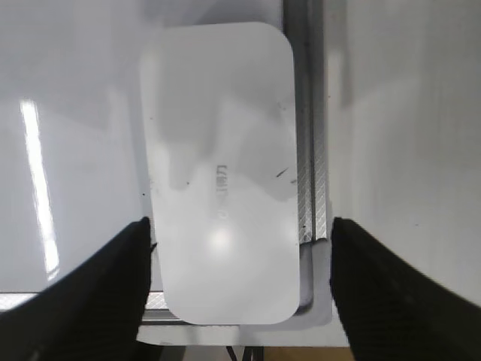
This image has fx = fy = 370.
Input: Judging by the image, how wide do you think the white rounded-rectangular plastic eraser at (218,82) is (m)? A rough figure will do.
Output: 0.06 m
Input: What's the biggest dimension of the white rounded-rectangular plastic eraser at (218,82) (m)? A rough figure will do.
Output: 0.14 m
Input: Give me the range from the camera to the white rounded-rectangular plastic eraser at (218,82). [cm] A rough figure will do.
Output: 16 cm
